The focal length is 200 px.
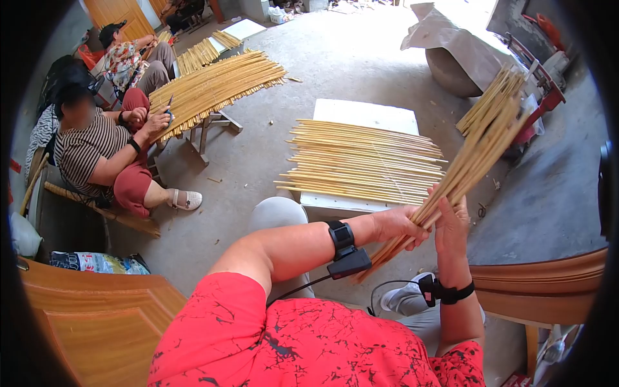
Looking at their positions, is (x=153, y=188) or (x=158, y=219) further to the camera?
(x=158, y=219)

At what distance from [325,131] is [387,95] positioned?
66.5 centimetres

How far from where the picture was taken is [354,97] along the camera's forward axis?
1018mm

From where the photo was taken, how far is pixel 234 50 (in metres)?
1.01

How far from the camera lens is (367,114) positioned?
2.273 feet

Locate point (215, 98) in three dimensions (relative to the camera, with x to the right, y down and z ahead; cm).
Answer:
(-39.7, -38.7, 69.1)

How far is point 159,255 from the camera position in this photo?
79.4 centimetres

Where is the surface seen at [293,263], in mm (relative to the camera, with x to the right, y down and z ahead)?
(-26, 110, 287)

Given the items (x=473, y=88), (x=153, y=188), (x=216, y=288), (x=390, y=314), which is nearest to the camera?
(x=216, y=288)

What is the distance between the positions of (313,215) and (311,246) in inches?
23.66

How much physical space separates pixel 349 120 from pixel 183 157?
940 millimetres

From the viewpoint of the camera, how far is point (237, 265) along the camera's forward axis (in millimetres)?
241

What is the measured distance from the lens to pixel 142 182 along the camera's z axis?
0.52 meters

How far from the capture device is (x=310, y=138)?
0.65 metres

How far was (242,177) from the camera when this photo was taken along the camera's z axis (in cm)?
91.0

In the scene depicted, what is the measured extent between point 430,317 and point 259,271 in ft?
1.35

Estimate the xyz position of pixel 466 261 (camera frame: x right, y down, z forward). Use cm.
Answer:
(27.1, 12.3, 25.1)

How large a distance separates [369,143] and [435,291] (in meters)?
0.50

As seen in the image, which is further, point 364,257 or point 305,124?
point 305,124

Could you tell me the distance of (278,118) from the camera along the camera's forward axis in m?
1.00

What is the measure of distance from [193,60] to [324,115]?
1175 millimetres

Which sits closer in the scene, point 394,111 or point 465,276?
point 465,276

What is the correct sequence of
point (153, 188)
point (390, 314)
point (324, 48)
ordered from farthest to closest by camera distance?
point (324, 48) > point (390, 314) > point (153, 188)
